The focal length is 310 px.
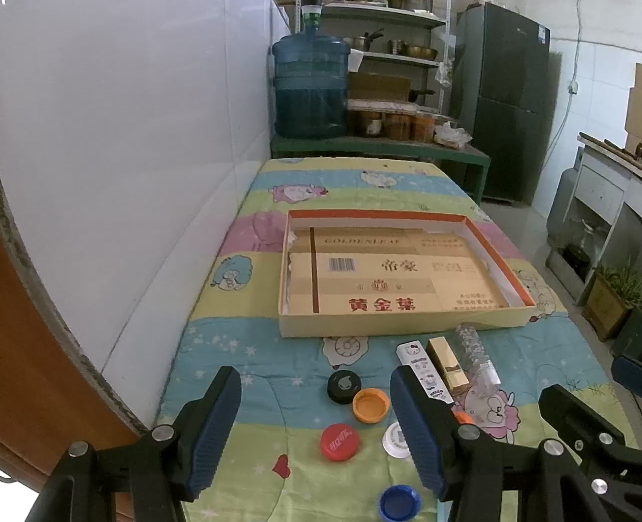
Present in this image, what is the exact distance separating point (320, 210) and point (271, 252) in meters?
0.105

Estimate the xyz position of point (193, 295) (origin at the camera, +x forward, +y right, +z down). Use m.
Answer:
(0.338, -0.150, 0.038)

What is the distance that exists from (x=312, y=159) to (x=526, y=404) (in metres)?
0.773

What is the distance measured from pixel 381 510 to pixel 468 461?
15.6cm

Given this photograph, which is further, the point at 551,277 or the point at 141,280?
the point at 551,277

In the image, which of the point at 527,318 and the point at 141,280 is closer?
the point at 141,280

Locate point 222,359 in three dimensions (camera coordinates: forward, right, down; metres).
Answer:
(0.274, -0.095, 0.094)

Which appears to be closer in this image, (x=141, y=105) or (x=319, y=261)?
(x=141, y=105)

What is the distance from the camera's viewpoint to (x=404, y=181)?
703 millimetres

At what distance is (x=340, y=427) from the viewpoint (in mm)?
213

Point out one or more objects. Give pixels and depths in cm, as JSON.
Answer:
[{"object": "shallow cardboard box lid", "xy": [401, 327], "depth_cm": 30.0}]

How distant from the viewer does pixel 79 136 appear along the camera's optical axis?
138mm

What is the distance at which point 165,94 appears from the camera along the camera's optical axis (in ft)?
0.810

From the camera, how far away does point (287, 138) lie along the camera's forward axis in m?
1.018

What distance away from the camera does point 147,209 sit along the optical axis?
0.784 feet

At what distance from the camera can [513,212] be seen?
6.384 feet

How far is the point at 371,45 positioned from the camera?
1.797 metres
